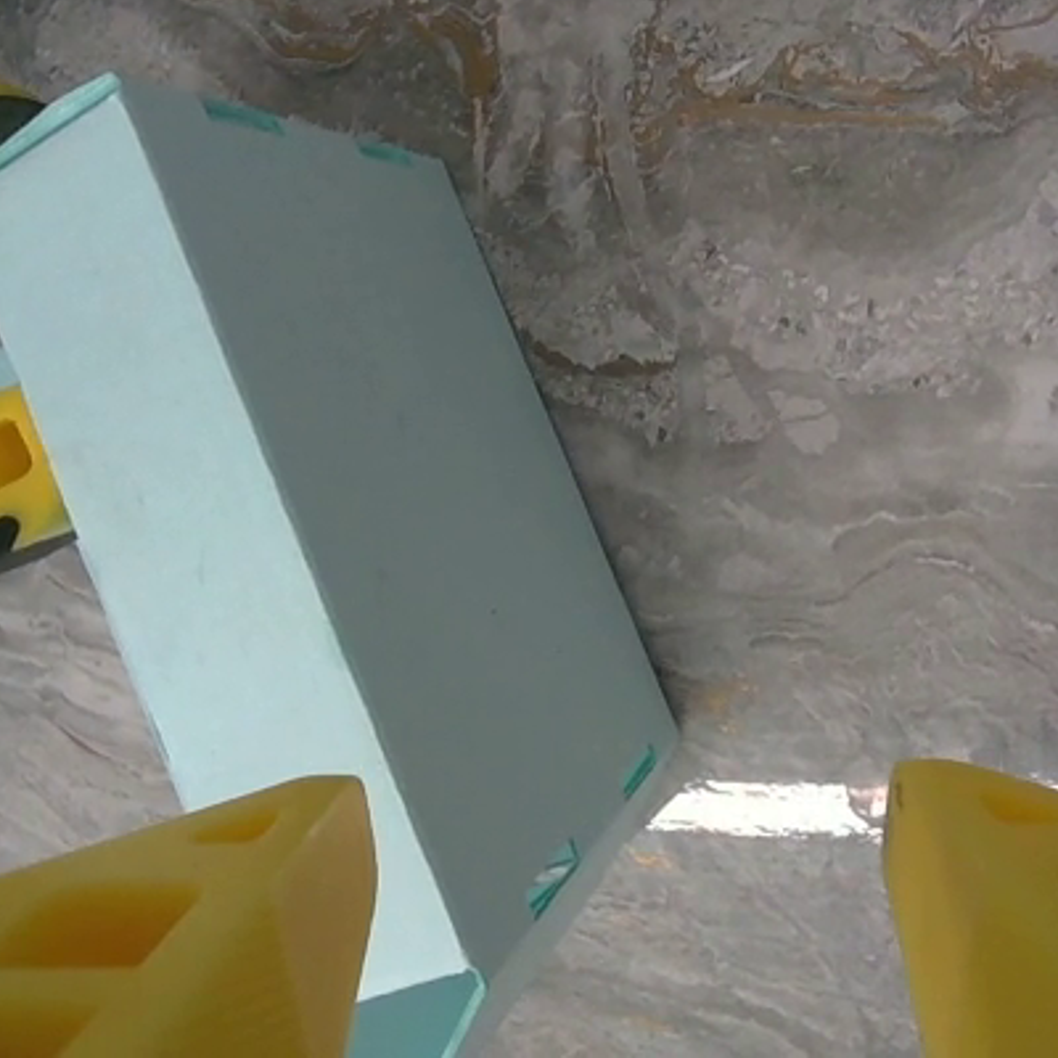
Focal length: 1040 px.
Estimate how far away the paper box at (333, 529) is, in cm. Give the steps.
Real span ≈ 15.6 cm
Opposite edges: (127, 81), (534, 965)
Span in pixels = √((534 − 127)² + (965 − 81)²) = 973 px
Distance from the camera = focal length × real span ÷ span in pixels = 1040 × 15.6 ÷ 973 = 16.7 cm
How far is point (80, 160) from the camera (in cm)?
16.2
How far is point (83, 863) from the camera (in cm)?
7.4
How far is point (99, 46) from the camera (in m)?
0.30
